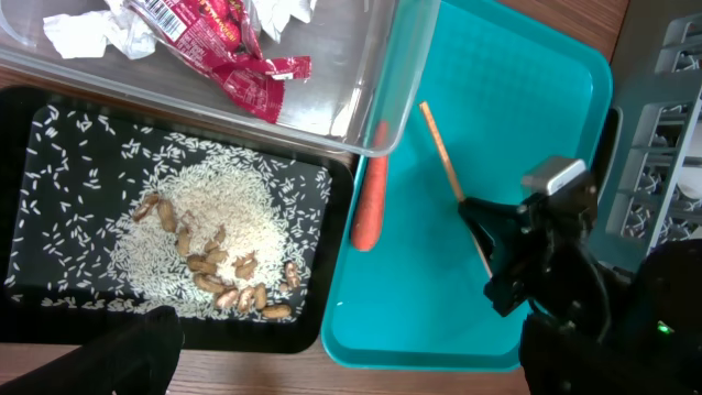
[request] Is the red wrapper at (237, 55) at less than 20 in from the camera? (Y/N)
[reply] Y.
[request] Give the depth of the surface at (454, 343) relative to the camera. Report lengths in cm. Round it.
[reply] 44 cm.
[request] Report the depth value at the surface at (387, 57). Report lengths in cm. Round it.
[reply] 34 cm.
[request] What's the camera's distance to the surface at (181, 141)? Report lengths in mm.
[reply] 309 mm.
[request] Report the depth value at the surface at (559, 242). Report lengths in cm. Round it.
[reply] 27 cm.
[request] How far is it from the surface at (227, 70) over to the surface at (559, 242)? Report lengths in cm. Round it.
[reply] 29 cm.
